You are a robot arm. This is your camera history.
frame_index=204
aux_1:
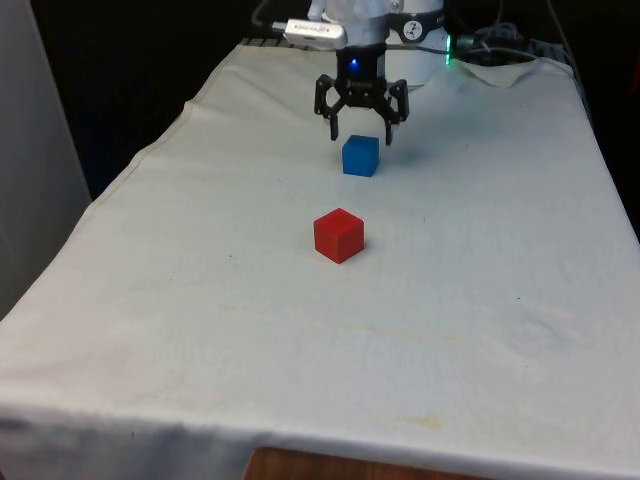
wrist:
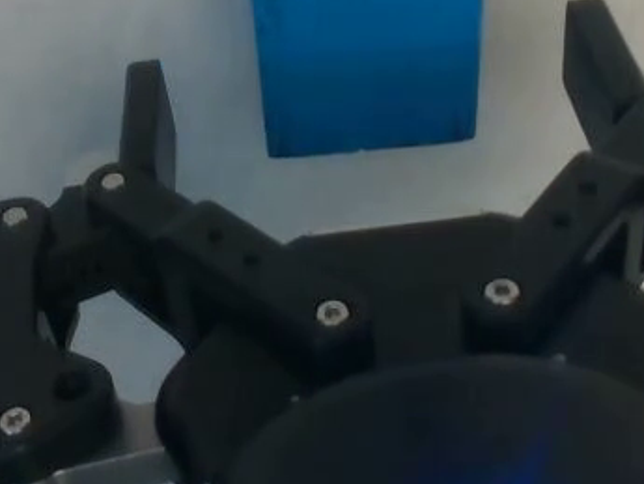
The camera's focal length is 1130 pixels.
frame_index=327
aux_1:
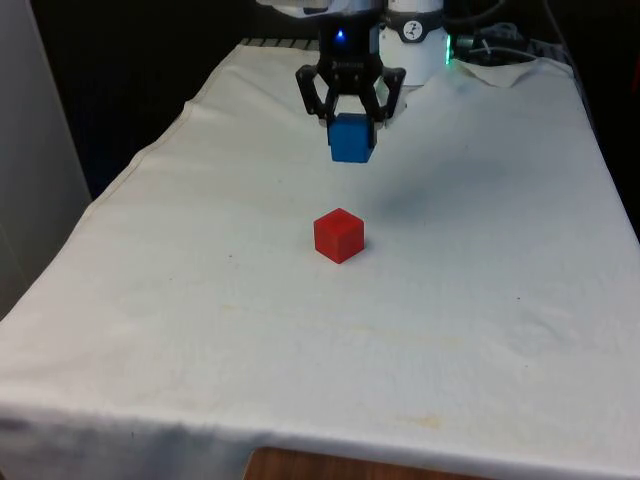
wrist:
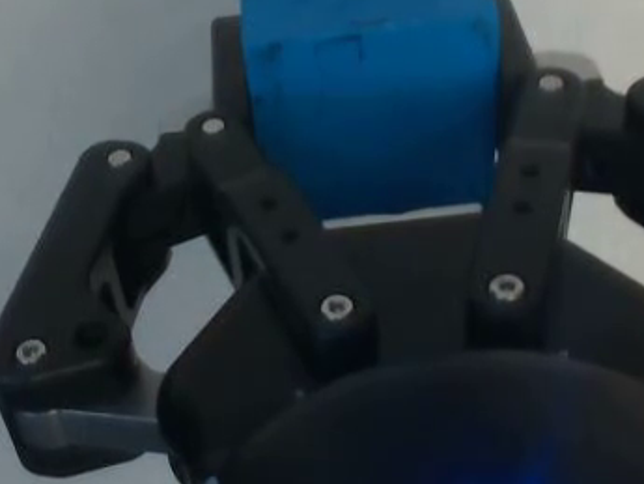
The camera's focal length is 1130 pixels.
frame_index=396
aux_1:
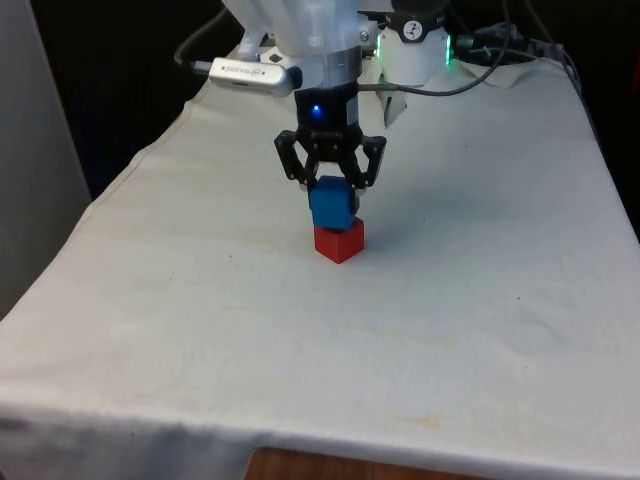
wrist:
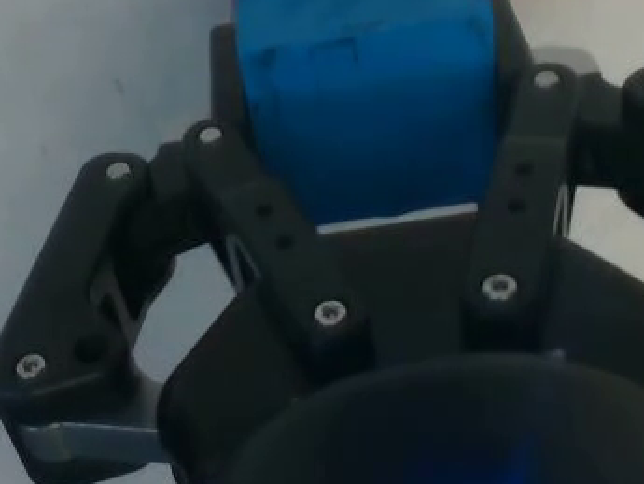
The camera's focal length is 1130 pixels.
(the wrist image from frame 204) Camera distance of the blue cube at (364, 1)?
Around 23.6 cm.
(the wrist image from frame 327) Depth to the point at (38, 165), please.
Around 43.6 cm.
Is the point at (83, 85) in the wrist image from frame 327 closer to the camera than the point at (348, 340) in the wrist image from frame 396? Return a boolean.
False
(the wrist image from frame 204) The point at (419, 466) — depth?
Around 11.2 cm.
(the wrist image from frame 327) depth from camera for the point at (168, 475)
Around 56.0 cm.
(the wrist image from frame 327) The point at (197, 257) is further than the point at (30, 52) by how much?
Around 6.4 cm.
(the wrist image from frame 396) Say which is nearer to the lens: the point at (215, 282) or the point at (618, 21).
The point at (618, 21).
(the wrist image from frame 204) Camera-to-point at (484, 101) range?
Around 31.7 cm.
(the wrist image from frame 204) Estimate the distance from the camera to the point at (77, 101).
Around 30.7 cm.
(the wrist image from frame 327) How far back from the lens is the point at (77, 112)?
Around 42.2 cm.
